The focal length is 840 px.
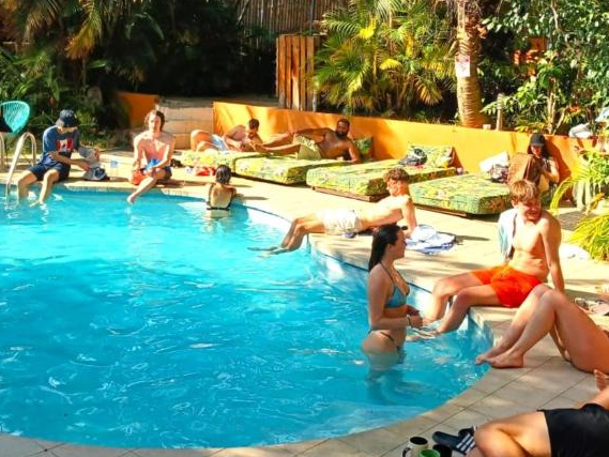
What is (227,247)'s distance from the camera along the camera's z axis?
33.3 ft

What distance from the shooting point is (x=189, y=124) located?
54.5 feet

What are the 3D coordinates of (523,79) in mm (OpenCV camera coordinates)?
(3336, -2275, 12895)

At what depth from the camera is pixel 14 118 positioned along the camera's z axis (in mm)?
14710

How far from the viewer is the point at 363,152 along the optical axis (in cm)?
1356

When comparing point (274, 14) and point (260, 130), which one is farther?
point (274, 14)

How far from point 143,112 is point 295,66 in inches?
149

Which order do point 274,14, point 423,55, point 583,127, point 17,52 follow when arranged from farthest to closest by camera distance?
point 274,14 → point 17,52 → point 423,55 → point 583,127

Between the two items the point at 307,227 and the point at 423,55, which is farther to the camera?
the point at 423,55

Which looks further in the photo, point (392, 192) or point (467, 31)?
point (467, 31)

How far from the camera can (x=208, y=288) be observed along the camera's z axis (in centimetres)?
865

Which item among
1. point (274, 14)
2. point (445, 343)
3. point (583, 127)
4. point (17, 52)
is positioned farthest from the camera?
point (274, 14)

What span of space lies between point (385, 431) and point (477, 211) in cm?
607

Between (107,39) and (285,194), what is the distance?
24.2 feet

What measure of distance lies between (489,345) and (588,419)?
2715mm

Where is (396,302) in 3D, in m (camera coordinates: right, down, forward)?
(0.73, 0.58, 6.82)

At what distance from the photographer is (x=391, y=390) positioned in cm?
641

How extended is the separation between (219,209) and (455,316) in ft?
17.4

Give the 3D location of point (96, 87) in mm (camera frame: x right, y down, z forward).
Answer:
(-4380, -2978, 17326)

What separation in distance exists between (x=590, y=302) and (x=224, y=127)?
10156mm

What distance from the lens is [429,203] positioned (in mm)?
11006

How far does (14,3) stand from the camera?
53.9ft

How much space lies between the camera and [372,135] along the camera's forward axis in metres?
13.8
